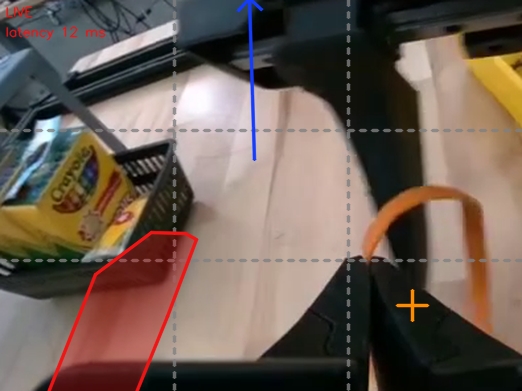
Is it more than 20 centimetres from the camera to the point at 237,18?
No
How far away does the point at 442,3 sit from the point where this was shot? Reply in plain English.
In this image, the depth of the point at 442,3 is roughly 11.2 centimetres.
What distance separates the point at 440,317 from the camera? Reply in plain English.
The estimated depth of the point at 440,317 from the camera is 6.8 centimetres.
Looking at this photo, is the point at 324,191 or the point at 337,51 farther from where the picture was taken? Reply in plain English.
Out of the point at 324,191 and the point at 337,51, the one further from the camera is the point at 324,191.
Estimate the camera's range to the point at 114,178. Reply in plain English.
The point at 114,178 is at a depth of 34.1 centimetres.
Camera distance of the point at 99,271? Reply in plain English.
The point at 99,271 appears at a camera distance of 30.8 centimetres.
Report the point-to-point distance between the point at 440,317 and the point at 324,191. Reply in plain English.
The Euclidean distance from the point at 440,317 to the point at 324,191 measures 24.4 centimetres.
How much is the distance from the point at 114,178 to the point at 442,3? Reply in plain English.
Measured point to point, the point at 114,178 and the point at 442,3 are 28.1 centimetres apart.
